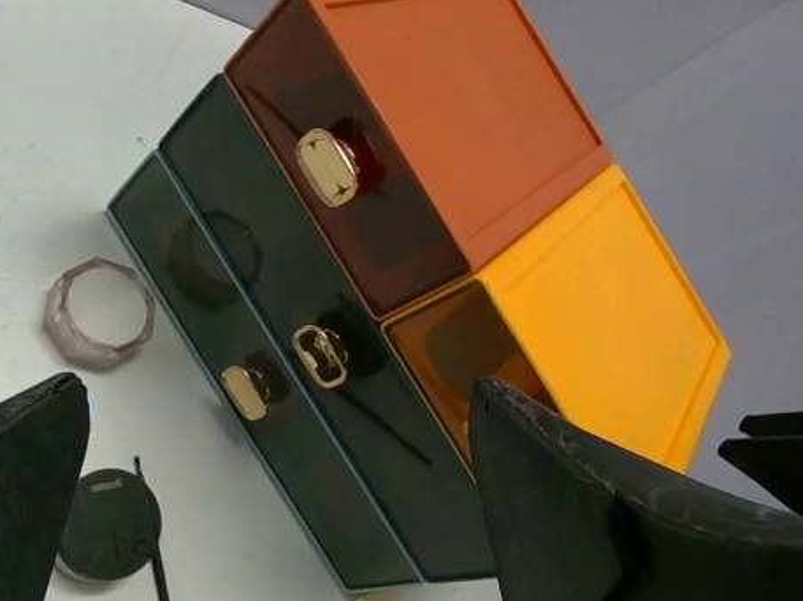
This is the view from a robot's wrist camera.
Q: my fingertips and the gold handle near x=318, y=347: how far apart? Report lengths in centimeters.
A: 25.1 cm
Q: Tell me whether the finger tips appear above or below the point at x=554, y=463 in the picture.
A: Above
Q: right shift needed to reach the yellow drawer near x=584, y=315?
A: Yes
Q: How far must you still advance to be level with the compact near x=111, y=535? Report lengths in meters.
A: 0.066 m
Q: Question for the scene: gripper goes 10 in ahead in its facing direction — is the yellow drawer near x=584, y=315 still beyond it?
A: No
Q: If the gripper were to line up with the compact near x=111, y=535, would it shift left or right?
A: Left
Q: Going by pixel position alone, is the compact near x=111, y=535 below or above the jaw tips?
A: Below
